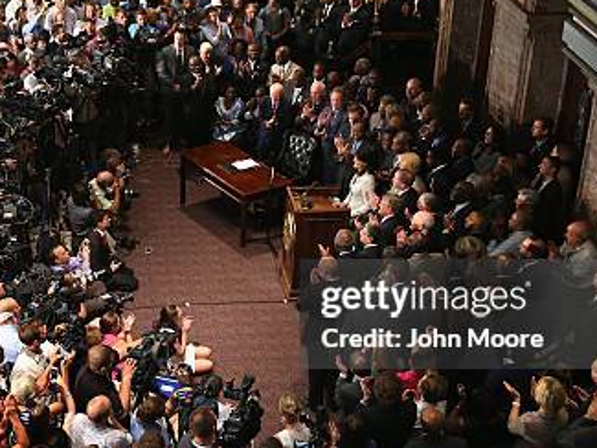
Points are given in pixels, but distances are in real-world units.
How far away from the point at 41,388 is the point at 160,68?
647 centimetres

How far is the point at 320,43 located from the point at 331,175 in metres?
2.69

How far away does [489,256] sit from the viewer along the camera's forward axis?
8.45m

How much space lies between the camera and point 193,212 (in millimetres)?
12571

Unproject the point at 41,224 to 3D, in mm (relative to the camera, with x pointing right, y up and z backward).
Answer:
(-2499, -12, -10558)

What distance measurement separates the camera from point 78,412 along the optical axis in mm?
7263

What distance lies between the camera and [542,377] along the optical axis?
23.9 feet

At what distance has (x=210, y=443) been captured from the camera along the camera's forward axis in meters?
6.46

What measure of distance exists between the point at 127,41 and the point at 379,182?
4.50 metres

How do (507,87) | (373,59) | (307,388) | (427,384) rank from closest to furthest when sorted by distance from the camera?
(427,384) → (307,388) → (507,87) → (373,59)

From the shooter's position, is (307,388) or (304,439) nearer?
(304,439)

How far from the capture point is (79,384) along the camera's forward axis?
23.4ft

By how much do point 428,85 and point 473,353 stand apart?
6643mm

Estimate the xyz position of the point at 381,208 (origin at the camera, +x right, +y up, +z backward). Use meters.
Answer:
(0.70, 0.14, -9.53)

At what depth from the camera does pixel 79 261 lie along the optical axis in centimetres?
956

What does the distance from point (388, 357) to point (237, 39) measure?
6242mm

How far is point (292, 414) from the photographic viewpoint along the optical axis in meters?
6.88

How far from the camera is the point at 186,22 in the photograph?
13.9 metres

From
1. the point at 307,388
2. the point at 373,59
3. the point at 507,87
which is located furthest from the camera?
the point at 373,59

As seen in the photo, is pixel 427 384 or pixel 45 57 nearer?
pixel 427 384

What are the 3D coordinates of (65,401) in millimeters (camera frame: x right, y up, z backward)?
(-1534, -1169, -7191)

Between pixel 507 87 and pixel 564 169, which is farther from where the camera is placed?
pixel 507 87

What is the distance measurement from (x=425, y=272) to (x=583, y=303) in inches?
44.7
